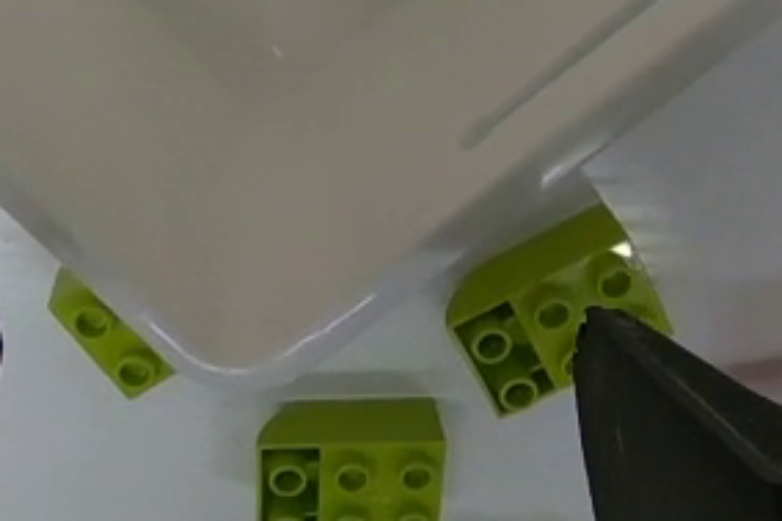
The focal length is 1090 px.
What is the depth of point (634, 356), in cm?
12.1
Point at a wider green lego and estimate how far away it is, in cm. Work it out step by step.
Position in the image: (516, 315)
Opposite edges: (465, 354), (640, 267)
Size in the image = sqrt((640 - 465)^2 + (354 - 267)^2) = 195 px
True size: about 4.5 cm
Depth = focal length * true size / size in the image = 1090 * 4.5 / 195 = 25.2 cm
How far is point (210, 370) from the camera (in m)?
0.17
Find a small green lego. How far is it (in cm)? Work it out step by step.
Position in the image: (351, 472)
Opposite edges: (259, 473), (441, 469)
Size in the image = sqrt((441 - 259)^2 + (473 - 469)^2) = 182 px
True size: about 4.5 cm
Depth = focal length * true size / size in the image = 1090 * 4.5 / 182 = 27.0 cm
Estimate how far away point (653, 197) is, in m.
0.26
